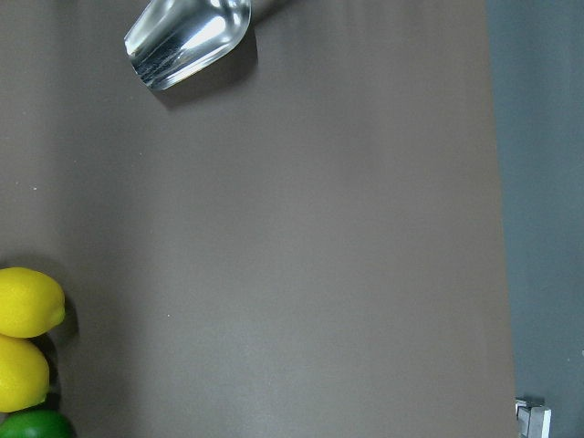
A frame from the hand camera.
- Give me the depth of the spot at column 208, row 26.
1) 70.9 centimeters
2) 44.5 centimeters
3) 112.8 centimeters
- 2
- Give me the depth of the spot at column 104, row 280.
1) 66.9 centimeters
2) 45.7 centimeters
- 2
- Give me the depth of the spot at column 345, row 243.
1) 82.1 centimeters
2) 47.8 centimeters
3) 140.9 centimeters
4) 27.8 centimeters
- 2
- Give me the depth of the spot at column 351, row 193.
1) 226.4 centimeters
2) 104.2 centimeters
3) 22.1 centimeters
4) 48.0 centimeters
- 4
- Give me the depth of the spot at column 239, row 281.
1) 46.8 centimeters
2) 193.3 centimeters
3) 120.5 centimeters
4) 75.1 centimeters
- 1
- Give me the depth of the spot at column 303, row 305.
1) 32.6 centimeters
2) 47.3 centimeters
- 2
